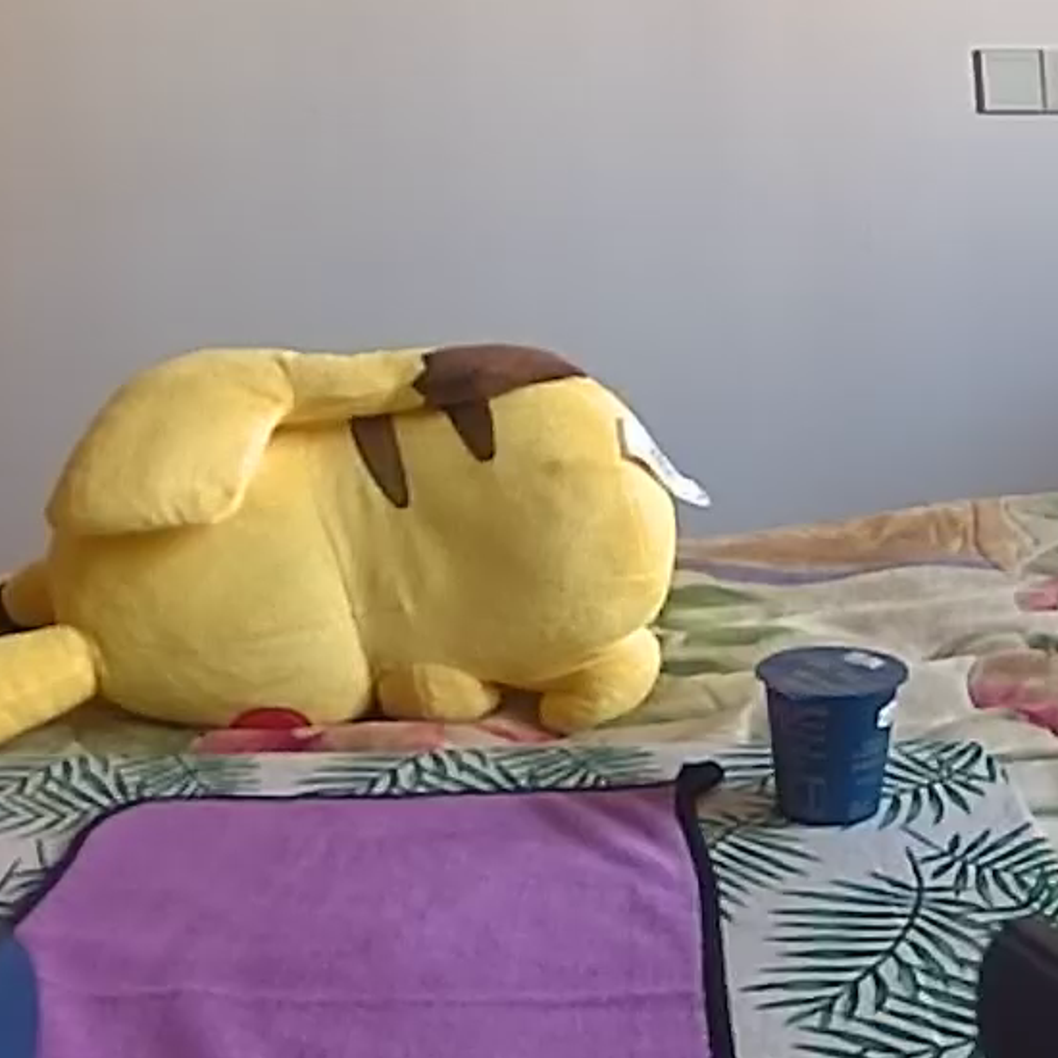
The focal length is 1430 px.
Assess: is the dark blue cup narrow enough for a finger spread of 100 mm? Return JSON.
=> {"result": true}
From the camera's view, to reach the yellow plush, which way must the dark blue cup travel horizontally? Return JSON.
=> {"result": "left"}
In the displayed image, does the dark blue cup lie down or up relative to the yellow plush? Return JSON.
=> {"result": "down"}
